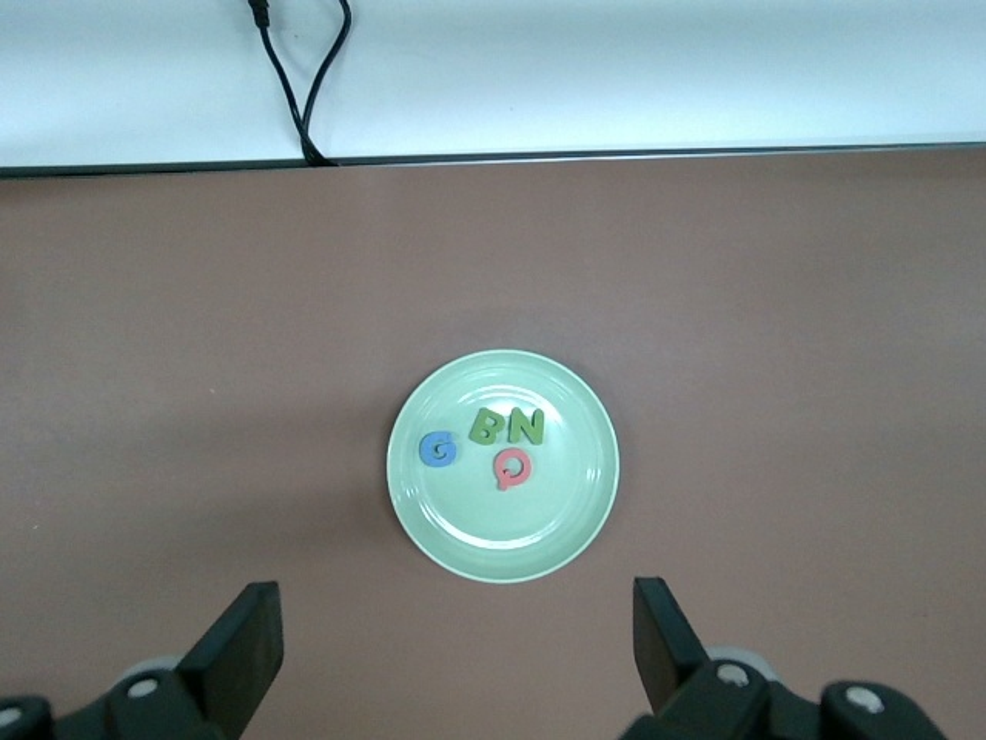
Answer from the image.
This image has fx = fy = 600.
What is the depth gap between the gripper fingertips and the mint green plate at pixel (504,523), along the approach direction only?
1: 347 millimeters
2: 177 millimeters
1: 347 millimeters
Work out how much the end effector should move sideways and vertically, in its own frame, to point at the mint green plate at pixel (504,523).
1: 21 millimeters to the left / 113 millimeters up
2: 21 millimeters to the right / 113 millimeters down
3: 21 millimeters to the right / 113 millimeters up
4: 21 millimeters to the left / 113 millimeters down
2: 21 millimeters to the right / 113 millimeters down
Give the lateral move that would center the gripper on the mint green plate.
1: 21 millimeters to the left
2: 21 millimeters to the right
2: 21 millimeters to the right
